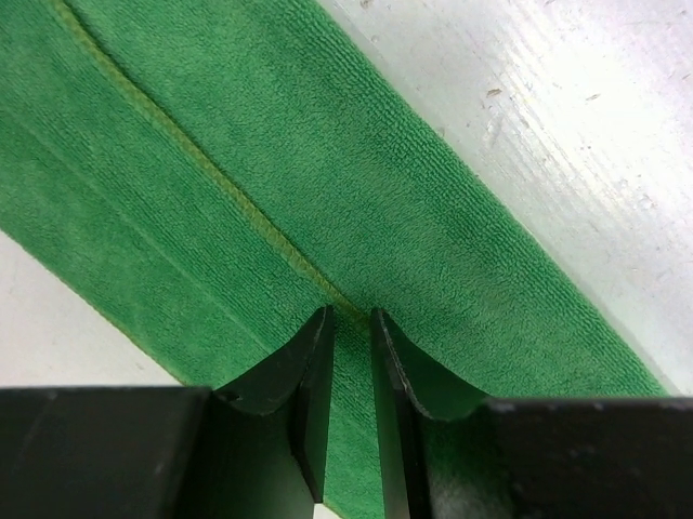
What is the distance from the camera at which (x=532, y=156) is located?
0.420ft

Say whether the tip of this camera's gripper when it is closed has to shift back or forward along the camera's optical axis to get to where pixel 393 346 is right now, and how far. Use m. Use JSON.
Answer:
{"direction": "back", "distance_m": 0.045}

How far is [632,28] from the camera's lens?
0.363 ft

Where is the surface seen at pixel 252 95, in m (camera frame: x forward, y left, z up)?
(0.133, 0.032, 0.054)

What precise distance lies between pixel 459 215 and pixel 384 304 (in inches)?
1.61

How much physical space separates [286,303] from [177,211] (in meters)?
0.05

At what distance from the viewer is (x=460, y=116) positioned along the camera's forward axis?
127mm

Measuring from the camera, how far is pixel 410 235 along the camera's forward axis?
0.14m

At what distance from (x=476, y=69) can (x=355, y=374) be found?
0.387 ft

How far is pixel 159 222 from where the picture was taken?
0.15m

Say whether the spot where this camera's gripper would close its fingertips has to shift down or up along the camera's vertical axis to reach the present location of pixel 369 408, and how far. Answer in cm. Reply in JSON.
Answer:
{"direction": "down", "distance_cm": 4.2}

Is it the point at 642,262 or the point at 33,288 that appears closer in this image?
the point at 642,262

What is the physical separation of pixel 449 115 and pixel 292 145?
0.164ft

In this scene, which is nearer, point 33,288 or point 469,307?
point 469,307

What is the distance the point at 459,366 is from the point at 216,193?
0.11 m

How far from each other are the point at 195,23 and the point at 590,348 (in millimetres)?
168

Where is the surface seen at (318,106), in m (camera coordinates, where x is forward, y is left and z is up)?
(0.130, 0.011, 0.049)

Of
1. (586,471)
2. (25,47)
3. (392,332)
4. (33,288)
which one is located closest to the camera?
(586,471)

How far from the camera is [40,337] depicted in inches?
7.87

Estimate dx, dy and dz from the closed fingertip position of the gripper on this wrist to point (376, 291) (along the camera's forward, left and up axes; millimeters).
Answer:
(2, -9, 9)

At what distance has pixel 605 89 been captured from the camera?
117 mm

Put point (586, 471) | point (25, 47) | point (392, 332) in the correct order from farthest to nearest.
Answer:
point (25, 47), point (392, 332), point (586, 471)

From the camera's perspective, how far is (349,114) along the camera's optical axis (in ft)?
0.42

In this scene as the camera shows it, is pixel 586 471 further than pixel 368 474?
No

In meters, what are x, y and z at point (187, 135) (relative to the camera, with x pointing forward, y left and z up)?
(0.142, 0.056, 0.044)

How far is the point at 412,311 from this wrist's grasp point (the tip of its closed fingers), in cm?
2.2

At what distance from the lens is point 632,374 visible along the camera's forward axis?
0.489 ft
